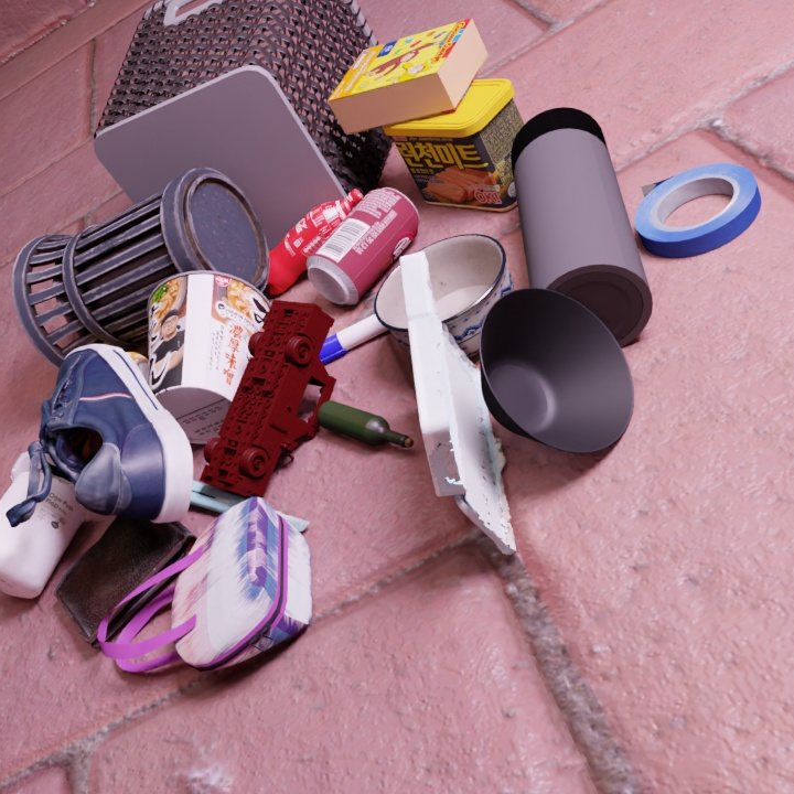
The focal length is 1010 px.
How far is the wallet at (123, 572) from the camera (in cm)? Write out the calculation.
Edge pixels: (78, 630), (183, 525)
True size parallel to the image plane ≈ 12.5 cm
Size in the image = √((183 - 78)² + (630 - 525)²) = 148 px
Depth = focal length · true size / size in the image = 1010 · 12.5 / 148 = 85.3 cm
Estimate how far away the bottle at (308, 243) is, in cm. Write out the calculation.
Edge pixels: (356, 189), (267, 290)
True size parallel to the image plane ≈ 13.8 cm
Size in the image = √((356 - 267)² + (290 - 189)²) = 135 px
Depth = focal length · true size / size in the image = 1010 · 13.8 / 135 = 103.2 cm
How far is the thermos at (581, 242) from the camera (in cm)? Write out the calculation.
Edge pixels: (560, 108), (621, 345)
True size parallel to the image plane ≈ 19.8 cm
Size in the image = √((621 - 560)² + (345 - 108)²) = 245 px
Depth = focal length · true size / size in the image = 1010 · 19.8 / 245 = 81.6 cm
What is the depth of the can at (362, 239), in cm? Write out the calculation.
Edge pixels: (408, 198), (321, 295)
True size parallel to the image plane ≈ 12.6 cm
Size in the image = √((408 - 321)² + (295 - 198)²) = 130 px
Depth = focal length · true size / size in the image = 1010 · 12.6 / 130 = 97.9 cm
